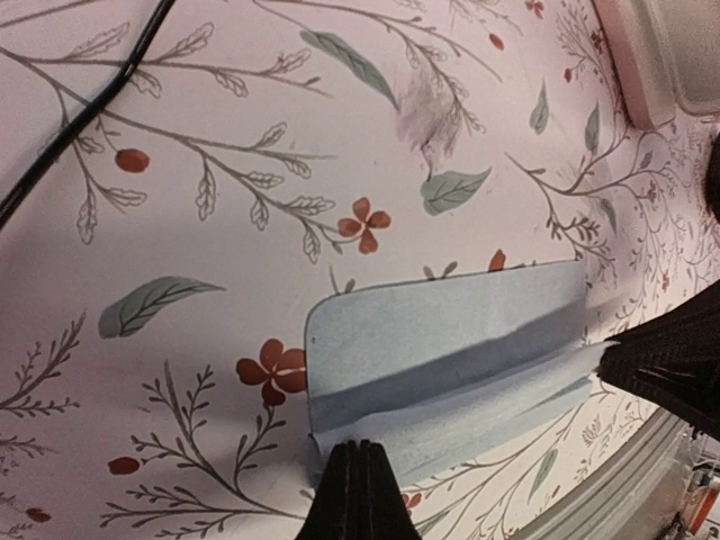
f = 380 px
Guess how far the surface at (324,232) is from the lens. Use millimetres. 99
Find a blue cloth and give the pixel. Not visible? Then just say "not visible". (450,338)
